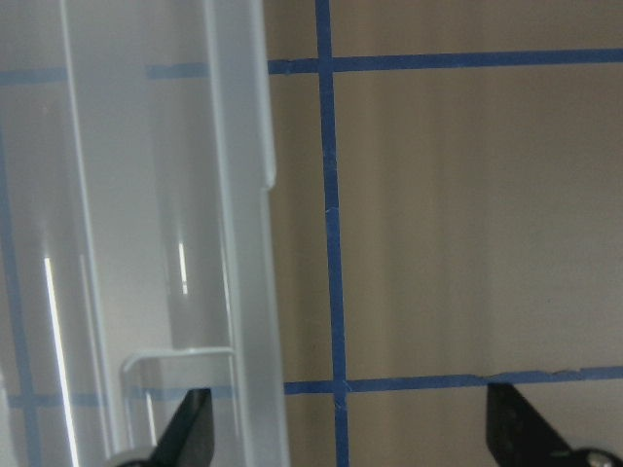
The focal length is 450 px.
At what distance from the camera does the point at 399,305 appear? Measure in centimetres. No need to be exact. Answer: Looks like 34 centimetres.
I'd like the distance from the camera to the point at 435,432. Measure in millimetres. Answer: Somewhere near 358 millimetres.
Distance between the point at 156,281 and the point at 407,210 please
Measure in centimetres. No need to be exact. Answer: It comes to 19 centimetres.
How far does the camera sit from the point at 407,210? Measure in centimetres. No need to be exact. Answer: Looks like 34 centimetres.
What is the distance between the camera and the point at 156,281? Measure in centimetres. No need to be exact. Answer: It's about 34 centimetres away.
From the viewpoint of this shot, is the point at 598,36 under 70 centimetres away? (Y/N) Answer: Y
